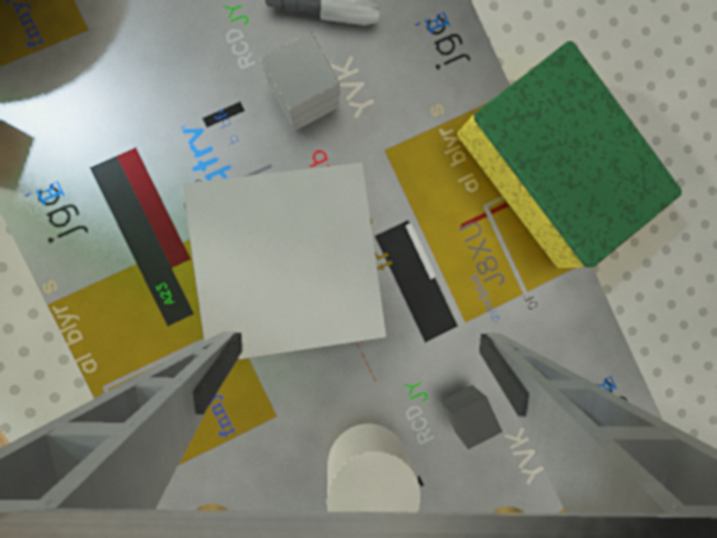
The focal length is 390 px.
Question: Find the depth of the sponge seen at (570, 160). Answer in inches. Leave out the unit.
Answer: 7.6

Question: Along the viewing direction, how far away is the tile seen at (286, 258) in inches? Leave out the unit.
Answer: 8.0

Question: Estimate the camera's range to the cylinder seen at (371, 472). Answer in inches. Leave out the unit.
Answer: 7.2

Question: Looking at this photo, what's the depth of the cube seen at (471, 416) in inches? Leave out the unit.
Answer: 7.8

